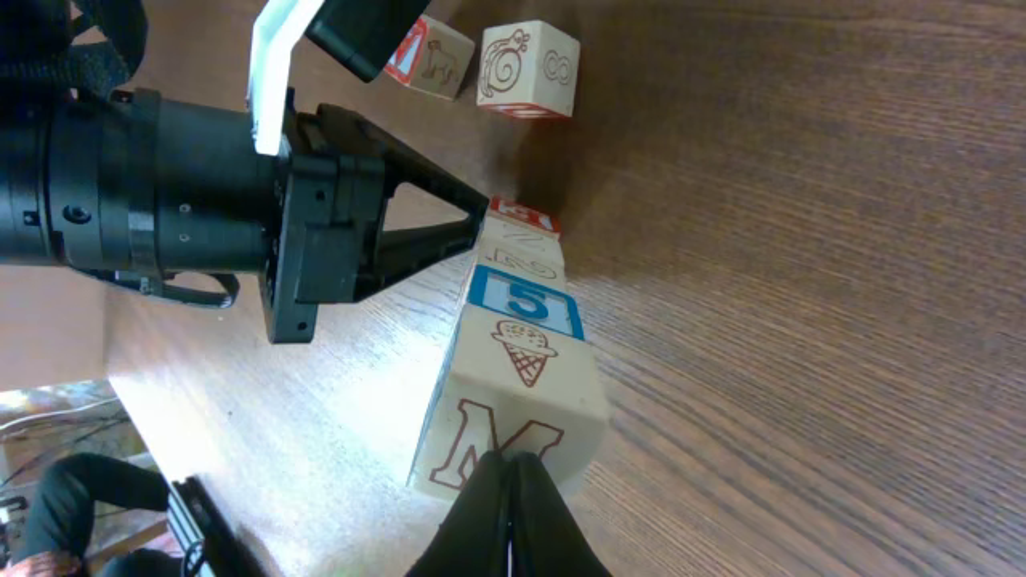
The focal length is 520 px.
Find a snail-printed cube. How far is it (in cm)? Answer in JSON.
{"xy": [529, 50], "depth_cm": 19.7}
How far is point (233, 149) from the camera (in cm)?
16.4
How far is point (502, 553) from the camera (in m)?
0.065
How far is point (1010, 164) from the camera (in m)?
0.136
